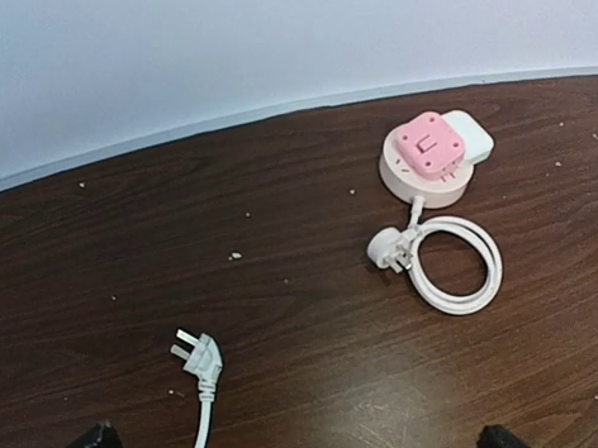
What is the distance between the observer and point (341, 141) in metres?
0.488

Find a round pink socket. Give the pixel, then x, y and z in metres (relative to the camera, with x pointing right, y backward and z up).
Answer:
[404,181], at (0.106, -0.419, 0.043)

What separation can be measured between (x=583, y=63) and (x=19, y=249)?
90.3 cm

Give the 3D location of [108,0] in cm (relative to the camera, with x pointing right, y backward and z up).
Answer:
(-18.7, -35.4, 22.2)

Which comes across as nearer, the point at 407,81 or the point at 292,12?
the point at 292,12

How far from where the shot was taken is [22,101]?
0.403 metres

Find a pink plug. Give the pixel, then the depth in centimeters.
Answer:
(430,143), 41.5 centimeters

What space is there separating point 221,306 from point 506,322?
269mm

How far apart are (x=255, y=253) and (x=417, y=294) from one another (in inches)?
6.24

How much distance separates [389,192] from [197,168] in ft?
0.700

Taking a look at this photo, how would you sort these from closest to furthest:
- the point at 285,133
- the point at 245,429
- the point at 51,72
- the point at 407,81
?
the point at 245,429 < the point at 51,72 < the point at 285,133 < the point at 407,81

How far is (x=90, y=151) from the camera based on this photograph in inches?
19.19

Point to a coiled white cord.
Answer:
[455,262]

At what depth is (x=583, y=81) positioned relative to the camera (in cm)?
57.8

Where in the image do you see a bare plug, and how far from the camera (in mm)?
[199,358], 323 mm

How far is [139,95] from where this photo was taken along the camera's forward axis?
0.453m

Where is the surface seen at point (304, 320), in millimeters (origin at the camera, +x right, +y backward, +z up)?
(5, -371, -86)

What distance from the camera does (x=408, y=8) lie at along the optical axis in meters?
0.458

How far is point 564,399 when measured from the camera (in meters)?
0.321

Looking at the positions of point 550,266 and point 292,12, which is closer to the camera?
point 550,266

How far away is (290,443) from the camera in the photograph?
0.312 m
